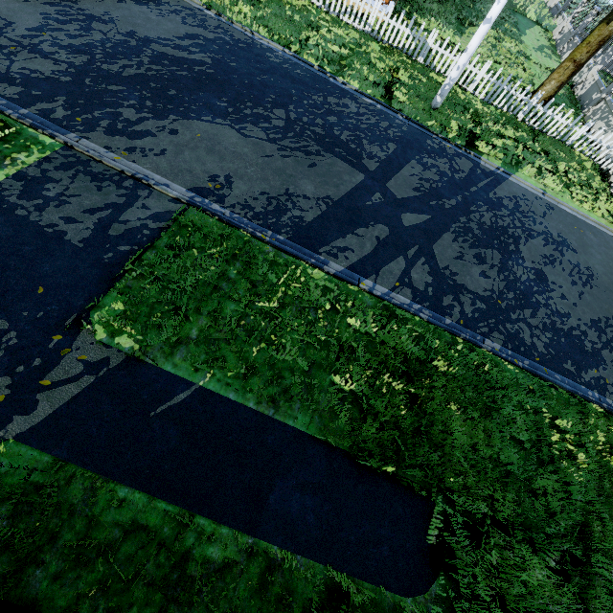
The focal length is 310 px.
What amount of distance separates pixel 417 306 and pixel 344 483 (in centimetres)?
347

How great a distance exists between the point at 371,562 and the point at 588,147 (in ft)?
52.7

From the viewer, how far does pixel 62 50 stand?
250 inches

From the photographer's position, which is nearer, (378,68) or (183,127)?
(183,127)

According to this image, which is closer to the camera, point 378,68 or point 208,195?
point 208,195

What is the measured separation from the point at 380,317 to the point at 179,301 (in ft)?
10.8

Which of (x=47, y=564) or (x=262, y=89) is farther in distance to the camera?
(x=262, y=89)

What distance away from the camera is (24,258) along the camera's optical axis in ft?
13.4

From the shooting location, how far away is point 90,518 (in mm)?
3072

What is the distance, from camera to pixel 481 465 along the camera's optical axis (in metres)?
4.53

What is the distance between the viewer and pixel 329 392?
448cm

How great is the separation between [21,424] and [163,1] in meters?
11.0

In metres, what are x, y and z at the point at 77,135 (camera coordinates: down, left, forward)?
(-3.05, 4.09, 5.46)

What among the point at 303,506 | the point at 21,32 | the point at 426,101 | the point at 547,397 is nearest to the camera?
the point at 303,506

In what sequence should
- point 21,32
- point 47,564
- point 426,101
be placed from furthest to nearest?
point 426,101, point 21,32, point 47,564

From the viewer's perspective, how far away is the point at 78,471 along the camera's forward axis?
3174mm

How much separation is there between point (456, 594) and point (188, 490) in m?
3.55

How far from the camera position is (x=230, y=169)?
20.3 ft

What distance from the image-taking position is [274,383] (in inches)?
169

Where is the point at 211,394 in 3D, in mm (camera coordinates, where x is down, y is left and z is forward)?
(1134, 1233, 3967)

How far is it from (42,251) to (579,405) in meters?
9.44

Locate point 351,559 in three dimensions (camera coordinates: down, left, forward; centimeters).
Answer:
(299, -54, 362)

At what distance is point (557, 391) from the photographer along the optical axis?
612 cm
